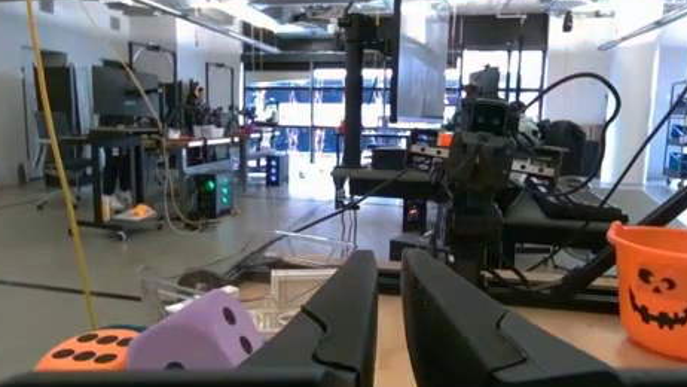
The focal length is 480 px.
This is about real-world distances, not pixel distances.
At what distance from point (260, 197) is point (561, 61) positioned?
12.700ft

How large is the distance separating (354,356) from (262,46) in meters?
6.222

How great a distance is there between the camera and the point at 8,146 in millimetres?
6056

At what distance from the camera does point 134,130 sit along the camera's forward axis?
4519 millimetres

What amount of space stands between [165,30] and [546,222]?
605.0cm

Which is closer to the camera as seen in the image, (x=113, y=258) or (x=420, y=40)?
(x=420, y=40)

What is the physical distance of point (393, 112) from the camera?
3.514ft

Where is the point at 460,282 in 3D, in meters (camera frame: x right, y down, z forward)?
(0.021, 0.016, 0.087)

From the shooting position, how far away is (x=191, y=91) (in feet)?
17.777

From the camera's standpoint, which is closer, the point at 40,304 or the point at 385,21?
the point at 385,21

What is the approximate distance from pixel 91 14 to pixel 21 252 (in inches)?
132.90

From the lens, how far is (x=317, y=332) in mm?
68

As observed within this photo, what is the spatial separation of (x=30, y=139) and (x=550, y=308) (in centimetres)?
720.1

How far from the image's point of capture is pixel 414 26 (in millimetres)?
1169

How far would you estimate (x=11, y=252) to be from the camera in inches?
152.26

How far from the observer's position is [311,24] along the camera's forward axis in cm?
594.7

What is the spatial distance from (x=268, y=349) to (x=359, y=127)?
1.225 metres

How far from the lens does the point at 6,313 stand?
2.751 meters

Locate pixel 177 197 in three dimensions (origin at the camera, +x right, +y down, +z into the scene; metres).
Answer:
(-1.721, 0.036, 4.982)

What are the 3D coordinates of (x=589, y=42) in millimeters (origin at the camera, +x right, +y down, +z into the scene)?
(2851, -1752, 5530)

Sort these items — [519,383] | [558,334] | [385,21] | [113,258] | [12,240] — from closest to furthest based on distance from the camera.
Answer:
[519,383] → [558,334] → [385,21] → [113,258] → [12,240]

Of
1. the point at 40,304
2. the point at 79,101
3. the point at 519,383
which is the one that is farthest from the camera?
the point at 79,101

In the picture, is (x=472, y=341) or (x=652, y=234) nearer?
(x=472, y=341)
